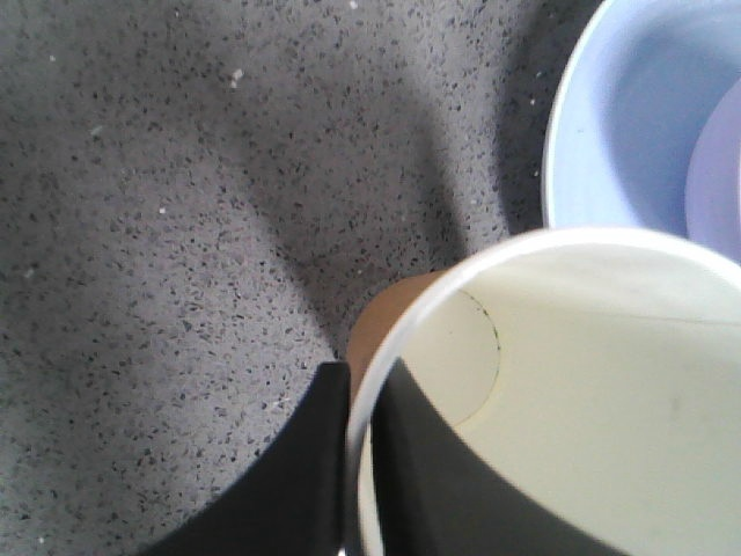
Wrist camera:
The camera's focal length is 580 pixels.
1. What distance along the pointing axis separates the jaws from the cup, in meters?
0.040 metres
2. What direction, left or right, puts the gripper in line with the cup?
right
